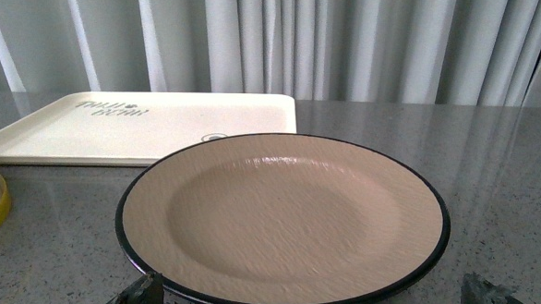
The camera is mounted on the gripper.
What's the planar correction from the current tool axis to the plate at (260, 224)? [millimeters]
19 mm left and 89 mm down
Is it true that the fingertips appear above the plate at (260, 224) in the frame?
no
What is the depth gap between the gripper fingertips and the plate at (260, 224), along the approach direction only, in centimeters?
16.4 cm
